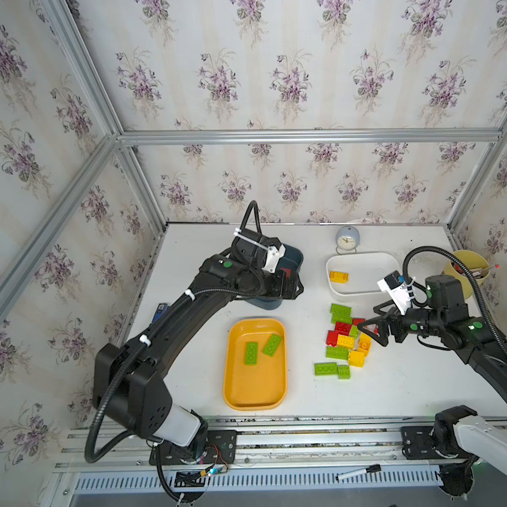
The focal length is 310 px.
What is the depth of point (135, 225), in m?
1.10
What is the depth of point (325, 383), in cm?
84.4
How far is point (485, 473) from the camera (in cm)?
71.7
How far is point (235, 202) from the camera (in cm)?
121.9
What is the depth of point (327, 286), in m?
0.98
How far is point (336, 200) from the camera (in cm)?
122.1
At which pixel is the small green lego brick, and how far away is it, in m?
(344, 371), 0.852 m
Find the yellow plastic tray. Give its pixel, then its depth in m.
(256, 352), 0.908 m
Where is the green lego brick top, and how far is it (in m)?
(338, 313), 0.980 m
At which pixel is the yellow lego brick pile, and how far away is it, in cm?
(356, 358), 86.5 cm
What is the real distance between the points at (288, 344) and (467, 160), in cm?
87.5
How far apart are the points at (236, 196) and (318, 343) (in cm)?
63.9
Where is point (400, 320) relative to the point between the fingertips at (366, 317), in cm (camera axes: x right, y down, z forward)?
5.5, -1.1, -8.8
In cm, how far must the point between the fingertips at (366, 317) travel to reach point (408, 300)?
11.9
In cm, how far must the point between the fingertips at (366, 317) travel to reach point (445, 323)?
20.0
